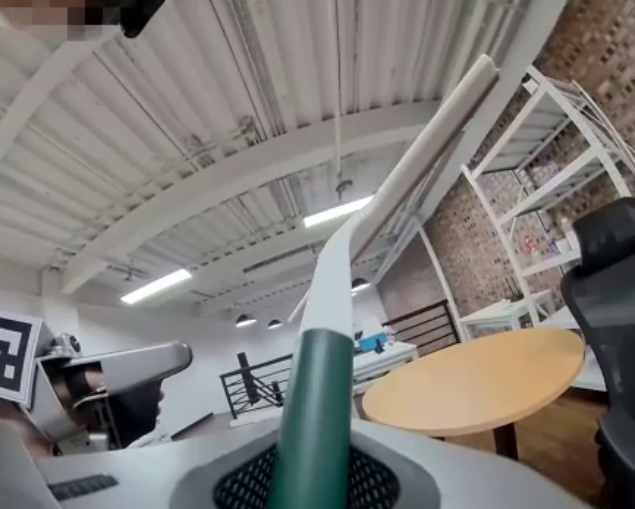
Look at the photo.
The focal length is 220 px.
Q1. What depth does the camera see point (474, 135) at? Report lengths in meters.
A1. Point (474, 135) sits about 2.15 m away.

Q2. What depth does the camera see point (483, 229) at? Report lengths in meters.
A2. Point (483, 229) sits about 2.49 m away.

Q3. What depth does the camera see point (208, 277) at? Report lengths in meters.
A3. Point (208, 277) sits about 3.78 m away.

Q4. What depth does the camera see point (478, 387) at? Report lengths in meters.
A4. Point (478, 387) sits about 0.56 m away.

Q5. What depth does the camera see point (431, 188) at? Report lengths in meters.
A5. Point (431, 188) sits about 3.37 m away.

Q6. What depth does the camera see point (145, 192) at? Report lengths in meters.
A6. Point (145, 192) sits about 2.01 m away.

